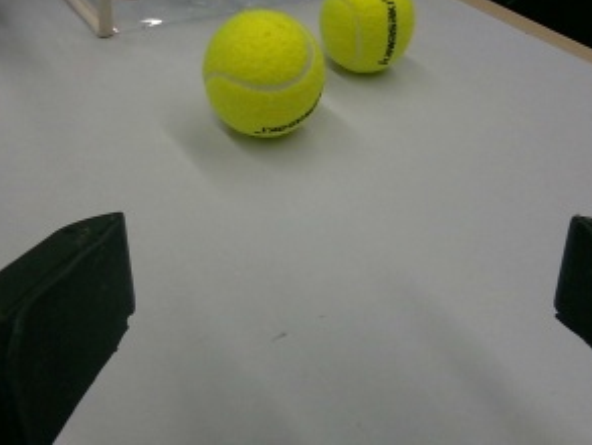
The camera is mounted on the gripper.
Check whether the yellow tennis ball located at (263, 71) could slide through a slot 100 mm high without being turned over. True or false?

True

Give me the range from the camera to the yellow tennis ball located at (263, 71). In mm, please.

It's 210 mm away.

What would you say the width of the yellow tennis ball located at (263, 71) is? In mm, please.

Just about 62 mm.

